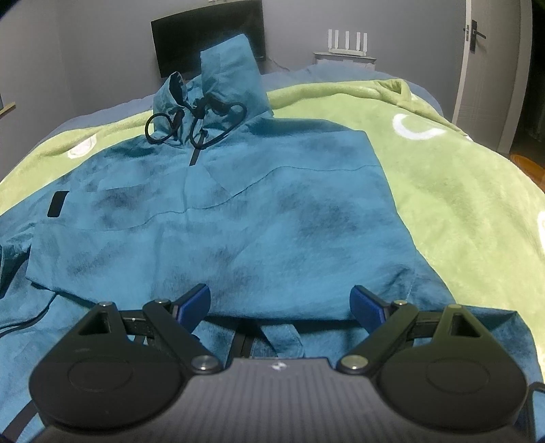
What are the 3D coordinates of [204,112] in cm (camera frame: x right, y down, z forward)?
(-15.1, -24.0, 47.1)

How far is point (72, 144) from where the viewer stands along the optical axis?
57.3 cm

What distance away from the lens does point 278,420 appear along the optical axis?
3.9 centimetres

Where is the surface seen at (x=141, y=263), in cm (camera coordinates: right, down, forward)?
(-15.8, 4.0, 26.6)

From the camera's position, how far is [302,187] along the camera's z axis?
28.9 cm

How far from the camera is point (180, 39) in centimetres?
134.8

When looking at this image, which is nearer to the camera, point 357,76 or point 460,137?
point 460,137

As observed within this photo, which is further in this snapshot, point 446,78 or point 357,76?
point 446,78

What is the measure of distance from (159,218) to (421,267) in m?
0.31

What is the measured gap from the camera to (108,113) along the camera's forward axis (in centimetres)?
78.8

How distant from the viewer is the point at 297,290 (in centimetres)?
20.4

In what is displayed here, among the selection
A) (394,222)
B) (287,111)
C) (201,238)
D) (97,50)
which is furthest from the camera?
(97,50)

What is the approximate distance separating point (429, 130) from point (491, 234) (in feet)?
0.70

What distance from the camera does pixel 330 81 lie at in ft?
2.13

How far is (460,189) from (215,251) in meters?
0.31

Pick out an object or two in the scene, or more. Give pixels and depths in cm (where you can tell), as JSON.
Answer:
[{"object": "dark screen", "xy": [207, 37], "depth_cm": 136.6}, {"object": "green fleece blanket", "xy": [469, 211], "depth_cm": 24.2}, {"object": "door", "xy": [491, 61]}, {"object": "teal hooded jacket", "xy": [258, 218], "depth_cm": 27.6}]

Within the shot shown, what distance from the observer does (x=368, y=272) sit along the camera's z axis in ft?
0.66

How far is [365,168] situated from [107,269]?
35.5 centimetres
